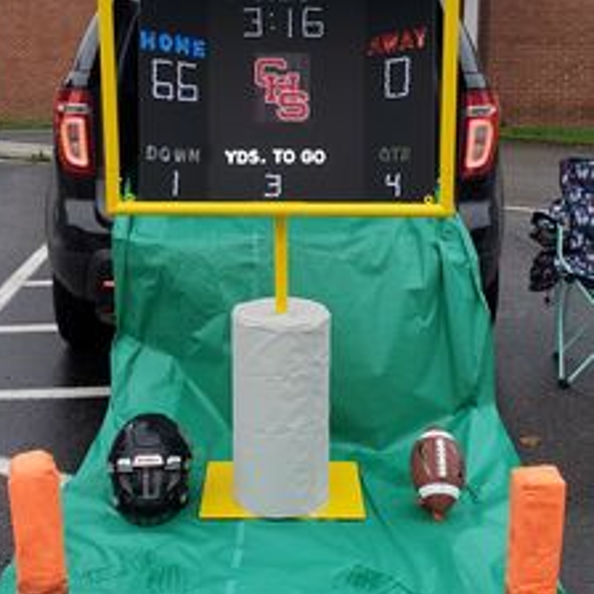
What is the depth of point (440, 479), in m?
3.045
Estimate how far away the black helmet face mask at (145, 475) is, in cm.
297.1
